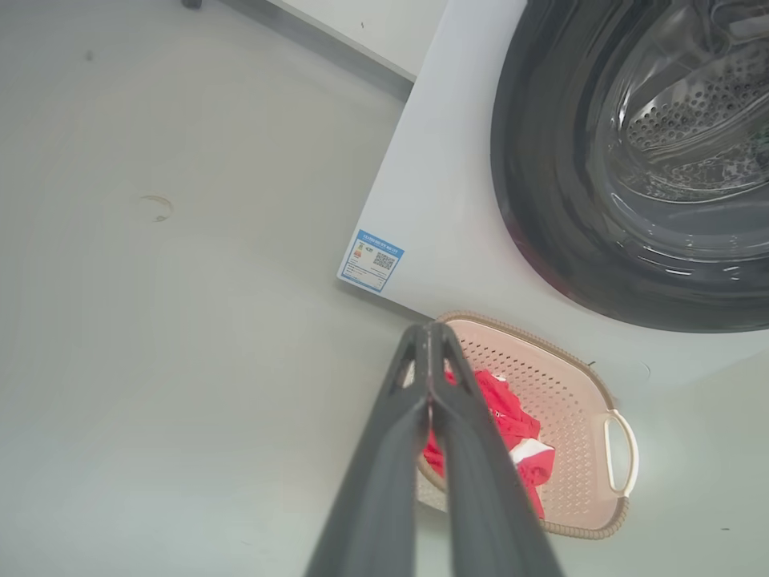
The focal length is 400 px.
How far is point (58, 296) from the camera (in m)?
0.459
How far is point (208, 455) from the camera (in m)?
0.441
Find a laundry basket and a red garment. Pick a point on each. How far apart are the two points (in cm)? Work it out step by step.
Laundry basket: pixel (559, 389), depth ≈ 60.1 cm
Red garment: pixel (517, 425), depth ≈ 54.3 cm
Gap across the image ≈ 8.5 cm
Depth gap = 60.1 - 54.3 = 5.8 cm
Straight-line distance = √(gap across the image² + depth gap²) = √(8.5² + 5.8²) = 10.3 cm
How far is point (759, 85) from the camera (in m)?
0.348
